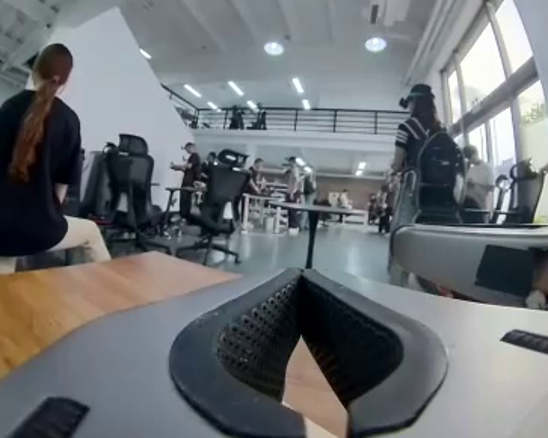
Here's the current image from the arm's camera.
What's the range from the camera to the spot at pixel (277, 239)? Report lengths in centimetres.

418.4 centimetres

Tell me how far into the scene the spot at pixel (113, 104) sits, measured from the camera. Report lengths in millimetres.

3002 millimetres

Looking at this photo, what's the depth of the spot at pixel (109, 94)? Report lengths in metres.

2.841 metres

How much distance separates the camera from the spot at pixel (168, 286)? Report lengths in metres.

0.696 metres

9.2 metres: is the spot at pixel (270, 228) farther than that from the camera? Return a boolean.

False

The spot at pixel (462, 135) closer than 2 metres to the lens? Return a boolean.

False

